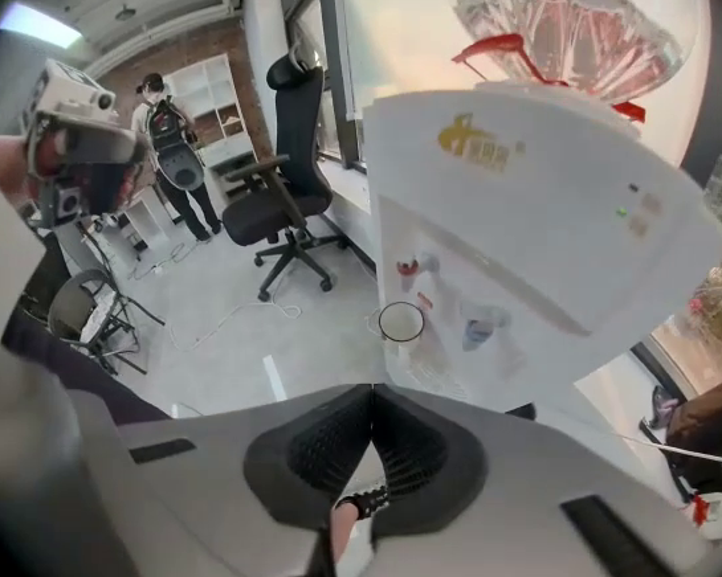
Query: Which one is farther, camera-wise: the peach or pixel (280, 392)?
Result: No peach in view, so I can't say.
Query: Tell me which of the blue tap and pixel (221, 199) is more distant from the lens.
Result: Pixel (221, 199)
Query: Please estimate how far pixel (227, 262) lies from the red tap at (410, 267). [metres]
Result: Around 1.729 m
